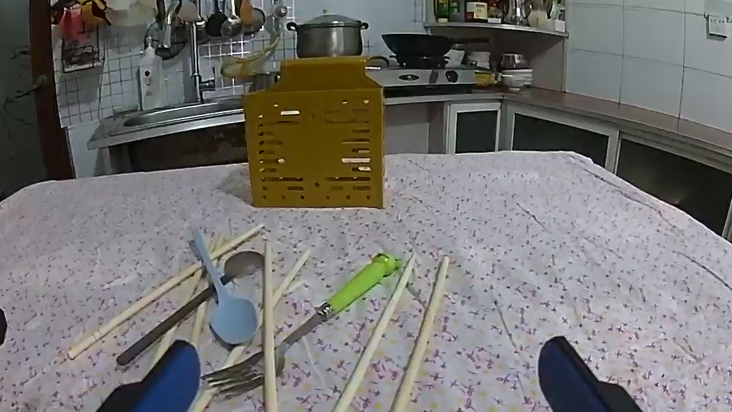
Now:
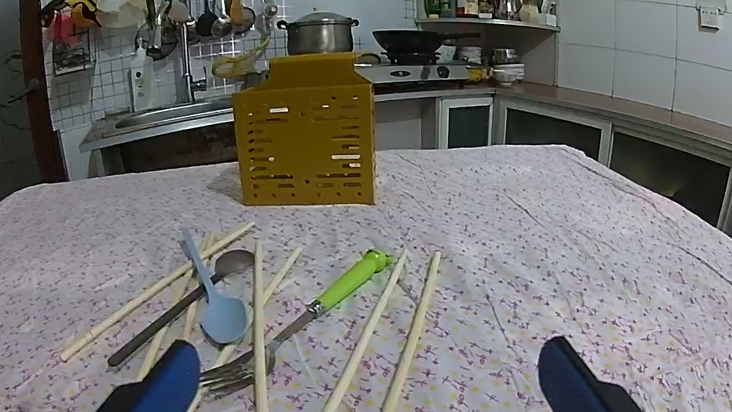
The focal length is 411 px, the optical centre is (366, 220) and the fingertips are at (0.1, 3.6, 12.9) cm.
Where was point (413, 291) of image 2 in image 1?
[422, 295]
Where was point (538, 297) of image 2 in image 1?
[545, 303]
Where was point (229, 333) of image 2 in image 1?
[238, 334]
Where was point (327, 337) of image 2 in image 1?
[336, 340]
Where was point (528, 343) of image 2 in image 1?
[534, 349]
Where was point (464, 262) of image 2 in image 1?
[472, 267]
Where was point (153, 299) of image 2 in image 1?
[162, 299]
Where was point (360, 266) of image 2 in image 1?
[369, 269]
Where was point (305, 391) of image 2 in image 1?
[314, 392]
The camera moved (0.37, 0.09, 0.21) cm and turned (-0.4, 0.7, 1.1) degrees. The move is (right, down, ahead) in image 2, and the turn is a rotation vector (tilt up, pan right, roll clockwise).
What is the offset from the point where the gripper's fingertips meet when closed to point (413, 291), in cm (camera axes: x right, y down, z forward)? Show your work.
In image 1: (422, 295)
Lens distortion: small
Without the rotation = (422, 295) rotated by (0.4, -0.7, -1.1) degrees = (418, 291)
Shift in x = 418 - 413 = 5 px, too small to triangulate
Depth by eye ≈ 28.6 cm
Right of the camera = (x - centre x) * depth / focal length = (413 - 366) * 28.6 / 411 = 3.3 cm
Down from the camera = (y - centre y) * depth / focal length = (291 - 220) * 28.6 / 411 = 4.9 cm
Offset = (right, down, depth) - fingertips = (3.3, 4.9, 28.6) - (0.1, 3.6, 12.9) = (3.2, 1.3, 15.7) cm
Would the fingertips close on that exact spot? no
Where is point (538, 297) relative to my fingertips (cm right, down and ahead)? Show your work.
In image 1: (545, 303)
Lens distortion: too large to triangulate
Depth by eye ≈ 27.0 cm
Right of the camera ≈ 12.2 cm
Down from the camera ≈ 5.5 cm
Offset = (right, down, depth) - fingertips = (12.2, 5.5, 27.0) - (0.1, 3.6, 12.9) = (12.1, 1.9, 14.1) cm
Would the fingertips close on that exact spot? no
